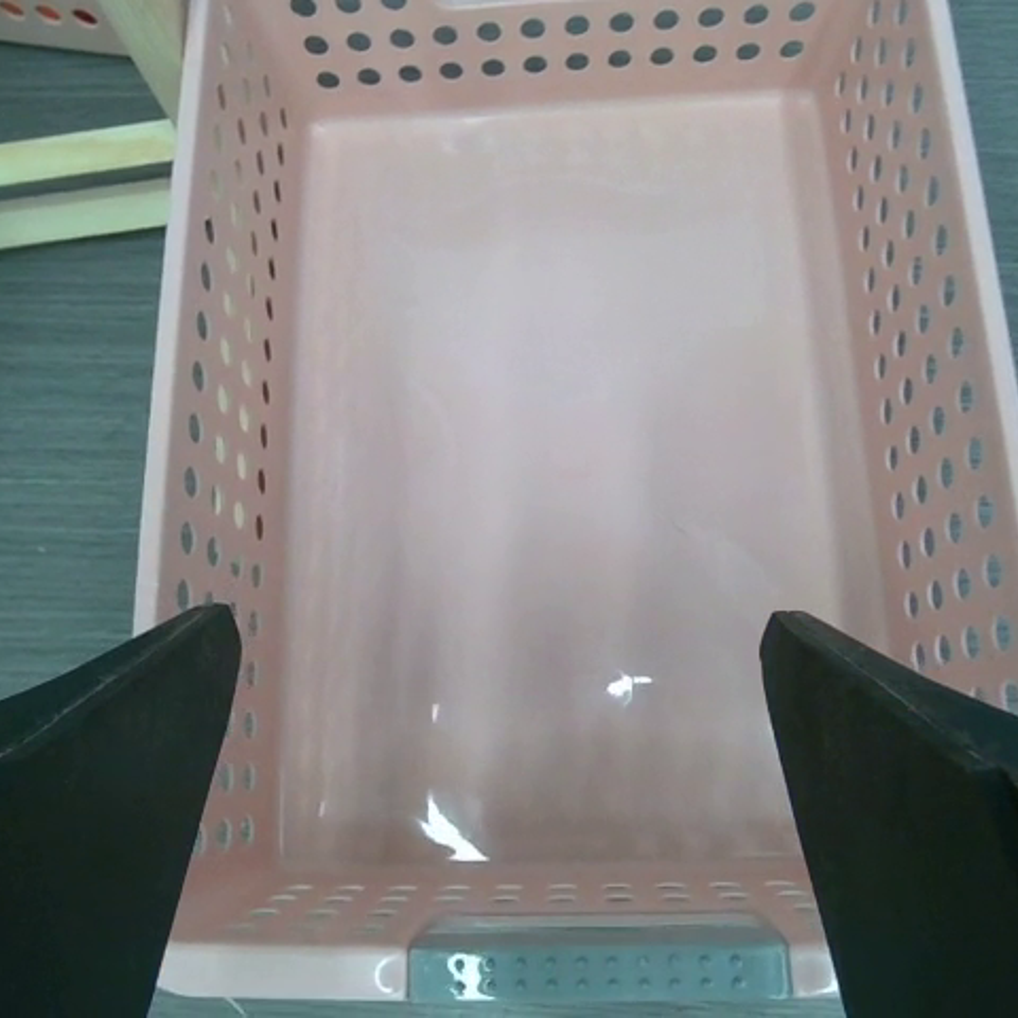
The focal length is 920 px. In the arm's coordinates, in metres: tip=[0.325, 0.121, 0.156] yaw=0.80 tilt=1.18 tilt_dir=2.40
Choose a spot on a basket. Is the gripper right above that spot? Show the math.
Basket: at (586, 401)
Going straight down, the gripper lands at: (536, 717)
Offset right in the picture ≈ 0.018 m
Offset up in the picture ≈ 0.104 m
Picture right, in the arm's axes = (cos(yaw), sin(yaw)) = (cos(0.80), sin(0.80)) = (0.697, 0.717)
Picture up, in the arm's axes = (-sin(yaw), cos(yaw)) = (-0.717, 0.697)
Move = offset right × picture right + offset up × picture up = 0.018 × (0.697, 0.717) + 0.104 × (-0.717, 0.697) = (-0.062, 0.085) m
Goal = tip + move = (0.325, 0.121) + (-0.062, 0.085) = (0.263, 0.206) m
Distance to move = √((-0.062)² + 0.085²) = 0.105 m
Lined up (within 0.02 m)? 0.105 ≥ 0.02, so no
